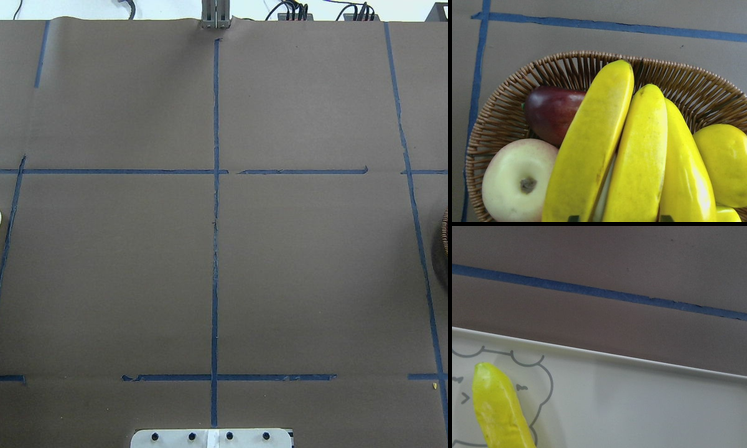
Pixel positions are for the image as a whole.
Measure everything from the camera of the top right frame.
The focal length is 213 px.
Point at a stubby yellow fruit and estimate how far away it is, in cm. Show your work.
Pixel: (722, 162)
Endpoints: (720, 124), (720, 205)
Span in pixels = 205 - 124 = 81 px
Real span ≈ 7.4 cm
Depth = focal length × real span / span in pixels = 213 × 7.4 / 81 = 19.5 cm
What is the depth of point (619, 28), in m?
0.259
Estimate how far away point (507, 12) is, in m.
0.259
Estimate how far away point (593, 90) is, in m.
0.167
